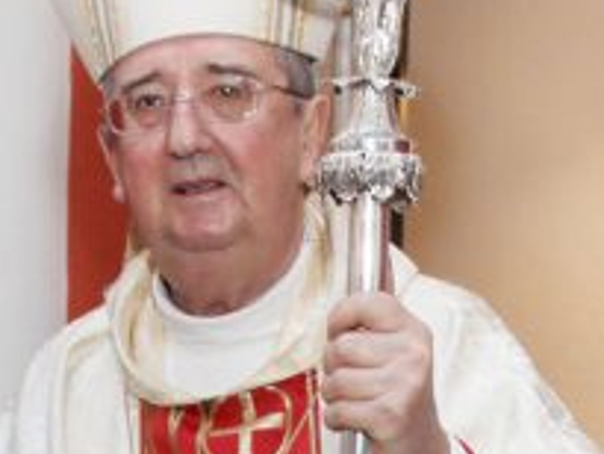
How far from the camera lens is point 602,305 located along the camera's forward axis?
8606mm

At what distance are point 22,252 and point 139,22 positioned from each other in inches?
41.4

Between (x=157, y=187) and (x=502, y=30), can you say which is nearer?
(x=157, y=187)

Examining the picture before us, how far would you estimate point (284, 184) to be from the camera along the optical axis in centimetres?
285

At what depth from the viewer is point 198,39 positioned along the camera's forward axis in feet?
9.45

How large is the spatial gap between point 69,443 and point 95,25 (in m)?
0.51

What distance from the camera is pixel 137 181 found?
2804 millimetres

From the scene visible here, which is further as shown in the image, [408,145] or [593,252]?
[593,252]

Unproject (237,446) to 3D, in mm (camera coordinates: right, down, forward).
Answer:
(-78, 266, 2950)

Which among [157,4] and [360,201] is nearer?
[360,201]

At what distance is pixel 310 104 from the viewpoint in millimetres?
2903

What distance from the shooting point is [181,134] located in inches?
109

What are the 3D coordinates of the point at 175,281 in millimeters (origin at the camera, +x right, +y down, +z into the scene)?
(-152, 66, 2938)

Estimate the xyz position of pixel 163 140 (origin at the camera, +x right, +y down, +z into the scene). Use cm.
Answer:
(-16, -10, 280)

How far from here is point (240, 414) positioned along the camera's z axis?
2964mm

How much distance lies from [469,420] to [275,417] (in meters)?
0.27

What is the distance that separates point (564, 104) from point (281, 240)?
5.91 m

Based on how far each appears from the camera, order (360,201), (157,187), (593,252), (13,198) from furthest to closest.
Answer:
(593,252) > (13,198) > (157,187) > (360,201)

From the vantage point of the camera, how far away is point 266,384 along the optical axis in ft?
9.66

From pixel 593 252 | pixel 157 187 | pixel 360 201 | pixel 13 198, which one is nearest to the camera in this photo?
pixel 360 201

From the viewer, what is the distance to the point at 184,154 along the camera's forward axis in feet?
9.08

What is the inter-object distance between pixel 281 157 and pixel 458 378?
0.33 metres

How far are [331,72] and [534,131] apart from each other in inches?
208
